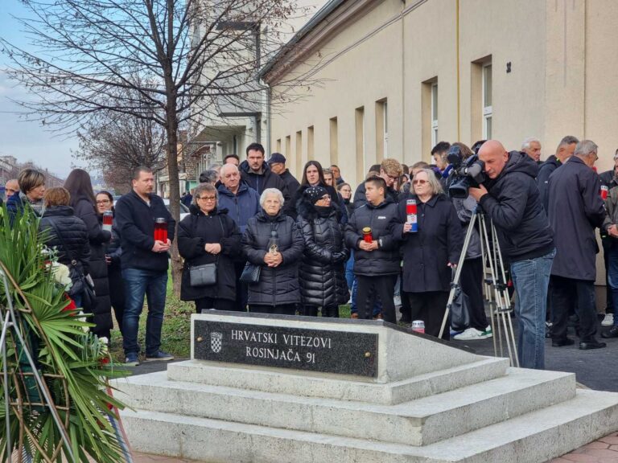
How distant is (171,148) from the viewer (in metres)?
16.2

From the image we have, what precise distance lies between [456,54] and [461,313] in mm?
7096

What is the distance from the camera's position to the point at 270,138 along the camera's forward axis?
35.5 metres

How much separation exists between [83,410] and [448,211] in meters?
5.97

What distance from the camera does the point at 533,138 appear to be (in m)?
11.8

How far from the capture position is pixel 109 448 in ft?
14.1

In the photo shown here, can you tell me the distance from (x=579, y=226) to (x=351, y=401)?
5029 millimetres

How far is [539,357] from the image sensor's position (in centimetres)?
792

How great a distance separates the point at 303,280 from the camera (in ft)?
33.6

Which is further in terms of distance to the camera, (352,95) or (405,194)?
(352,95)

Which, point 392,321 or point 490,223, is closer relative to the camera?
point 490,223

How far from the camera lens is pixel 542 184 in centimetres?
1103

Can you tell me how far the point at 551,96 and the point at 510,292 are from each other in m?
2.68

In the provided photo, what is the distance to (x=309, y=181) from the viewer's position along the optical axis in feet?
36.7

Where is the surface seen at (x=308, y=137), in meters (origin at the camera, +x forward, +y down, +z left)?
(29.42, -2.93, 0.01)

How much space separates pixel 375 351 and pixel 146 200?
14.8ft

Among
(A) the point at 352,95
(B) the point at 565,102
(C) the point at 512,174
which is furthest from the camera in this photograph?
(A) the point at 352,95

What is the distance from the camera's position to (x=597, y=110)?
41.1 ft

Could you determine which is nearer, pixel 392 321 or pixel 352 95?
pixel 392 321

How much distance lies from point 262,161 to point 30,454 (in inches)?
304

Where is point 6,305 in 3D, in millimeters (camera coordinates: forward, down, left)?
(4102, 318, 1310)

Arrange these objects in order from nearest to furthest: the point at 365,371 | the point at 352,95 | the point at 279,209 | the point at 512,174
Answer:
the point at 365,371 → the point at 512,174 → the point at 279,209 → the point at 352,95

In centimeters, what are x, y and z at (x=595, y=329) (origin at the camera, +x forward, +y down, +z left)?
(1007, 105, -304)
